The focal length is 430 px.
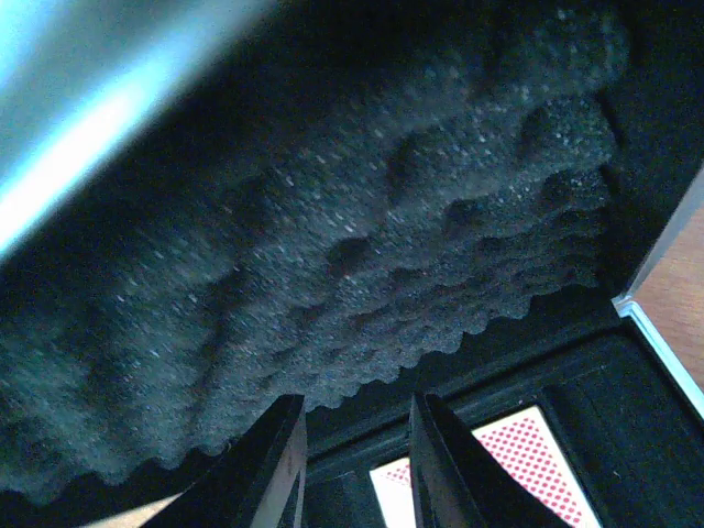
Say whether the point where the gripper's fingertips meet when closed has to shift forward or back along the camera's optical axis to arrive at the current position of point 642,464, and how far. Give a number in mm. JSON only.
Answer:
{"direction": "forward", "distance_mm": 78}

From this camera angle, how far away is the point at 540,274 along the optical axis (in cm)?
15.6

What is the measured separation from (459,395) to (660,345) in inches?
3.33

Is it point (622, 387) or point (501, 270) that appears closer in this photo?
point (501, 270)

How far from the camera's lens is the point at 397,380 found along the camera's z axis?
209mm

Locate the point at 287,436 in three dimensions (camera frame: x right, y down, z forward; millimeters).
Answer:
(-11, 29, 73)

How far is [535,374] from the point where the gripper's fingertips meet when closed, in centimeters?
12.7

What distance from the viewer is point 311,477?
0.24m

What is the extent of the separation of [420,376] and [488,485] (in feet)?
0.50

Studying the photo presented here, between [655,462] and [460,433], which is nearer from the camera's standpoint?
[460,433]

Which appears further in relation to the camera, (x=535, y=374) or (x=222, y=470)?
(x=535, y=374)

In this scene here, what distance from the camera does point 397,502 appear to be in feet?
0.69

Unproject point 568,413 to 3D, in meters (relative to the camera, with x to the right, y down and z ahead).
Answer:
(0.095, 0.066, 0.188)

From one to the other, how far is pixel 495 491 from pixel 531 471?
16.0 centimetres

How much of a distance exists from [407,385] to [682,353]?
4.87 inches

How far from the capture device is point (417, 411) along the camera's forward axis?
3.25 inches

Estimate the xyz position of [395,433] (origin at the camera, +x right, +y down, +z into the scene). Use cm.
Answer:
(2.1, 8.5, 21.4)

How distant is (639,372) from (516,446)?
61 millimetres

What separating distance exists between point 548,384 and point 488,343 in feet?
0.10

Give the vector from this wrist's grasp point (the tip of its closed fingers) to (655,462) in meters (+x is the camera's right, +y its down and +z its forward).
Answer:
(0.120, 0.046, 0.076)

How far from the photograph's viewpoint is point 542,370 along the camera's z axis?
191 mm

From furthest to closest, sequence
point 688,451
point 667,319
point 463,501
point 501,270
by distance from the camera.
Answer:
point 667,319
point 688,451
point 501,270
point 463,501

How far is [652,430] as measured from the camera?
173mm

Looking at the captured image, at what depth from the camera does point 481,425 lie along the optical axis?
0.20 m

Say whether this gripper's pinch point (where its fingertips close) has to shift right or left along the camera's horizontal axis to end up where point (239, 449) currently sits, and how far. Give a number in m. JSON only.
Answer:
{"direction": "left", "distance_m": 0.019}

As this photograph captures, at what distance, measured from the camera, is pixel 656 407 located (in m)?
0.17

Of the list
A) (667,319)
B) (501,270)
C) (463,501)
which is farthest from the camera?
(667,319)
